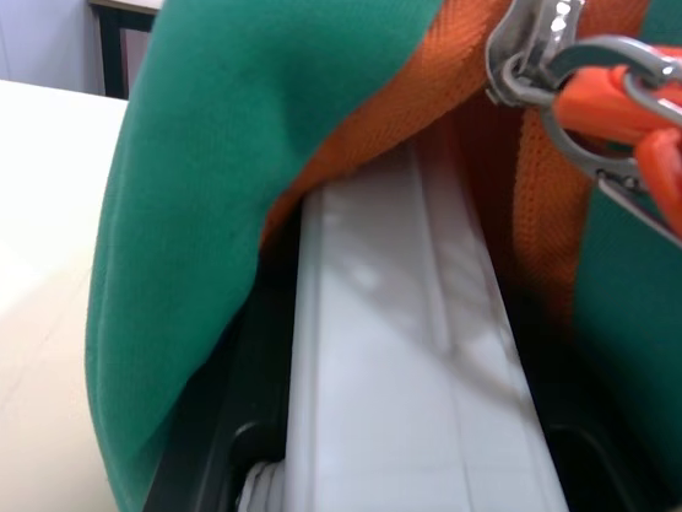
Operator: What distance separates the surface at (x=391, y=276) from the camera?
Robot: Approximately 6.2 centimeters.
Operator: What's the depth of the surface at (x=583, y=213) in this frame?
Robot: Approximately 6.3 centimeters.
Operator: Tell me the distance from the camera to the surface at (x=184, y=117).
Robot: Approximately 5.5 centimeters.
